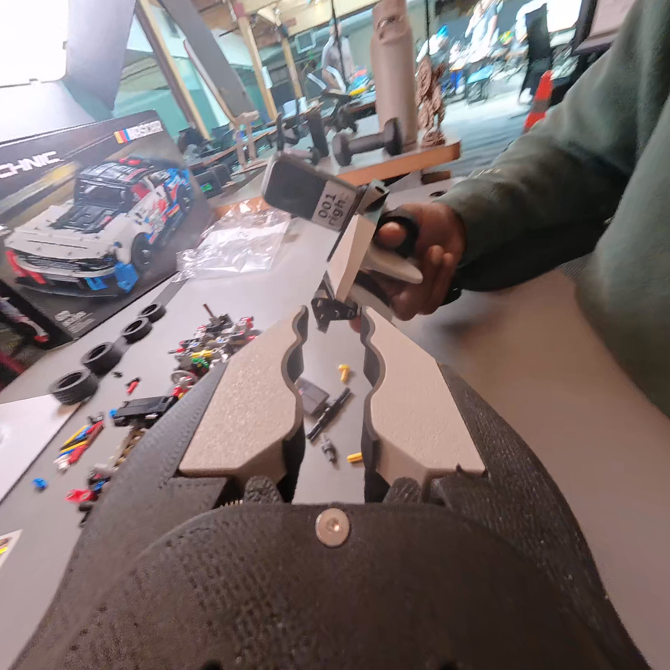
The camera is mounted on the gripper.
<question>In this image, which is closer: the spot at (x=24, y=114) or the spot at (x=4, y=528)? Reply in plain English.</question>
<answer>Looking at the spot at (x=24, y=114) and the spot at (x=4, y=528), the camera sits closer to the spot at (x=4, y=528).</answer>
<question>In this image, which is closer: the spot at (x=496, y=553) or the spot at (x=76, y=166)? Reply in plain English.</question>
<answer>Looking at the spot at (x=496, y=553) and the spot at (x=76, y=166), the camera sits closer to the spot at (x=496, y=553).</answer>
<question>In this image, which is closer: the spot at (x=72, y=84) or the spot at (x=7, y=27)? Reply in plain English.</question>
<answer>Looking at the spot at (x=72, y=84) and the spot at (x=7, y=27), the camera sits closer to the spot at (x=7, y=27).</answer>
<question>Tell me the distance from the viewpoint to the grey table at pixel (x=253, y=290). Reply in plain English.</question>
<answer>The grey table at pixel (x=253, y=290) lies at roughly 448 mm from the camera.</answer>
